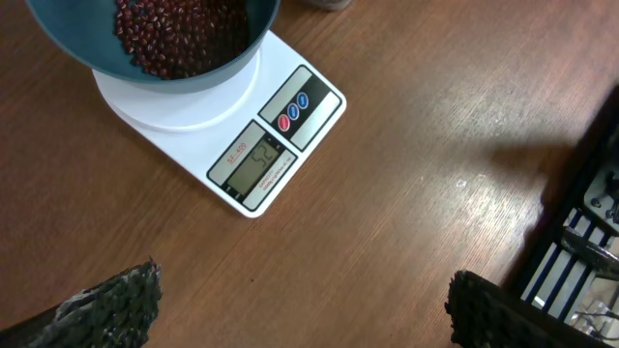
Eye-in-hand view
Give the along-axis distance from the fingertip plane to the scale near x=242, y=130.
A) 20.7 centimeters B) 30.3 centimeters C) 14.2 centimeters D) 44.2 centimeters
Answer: A
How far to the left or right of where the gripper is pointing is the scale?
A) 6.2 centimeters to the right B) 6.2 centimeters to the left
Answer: B
